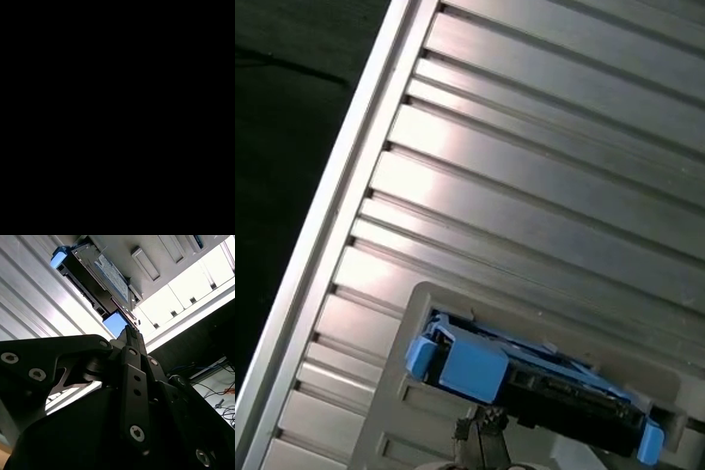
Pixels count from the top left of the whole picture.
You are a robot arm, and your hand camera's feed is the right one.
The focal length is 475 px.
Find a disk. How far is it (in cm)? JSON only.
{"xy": [545, 385], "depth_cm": 21.0}
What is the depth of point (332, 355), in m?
0.36
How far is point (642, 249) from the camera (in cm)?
36.5
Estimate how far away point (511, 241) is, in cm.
36.5
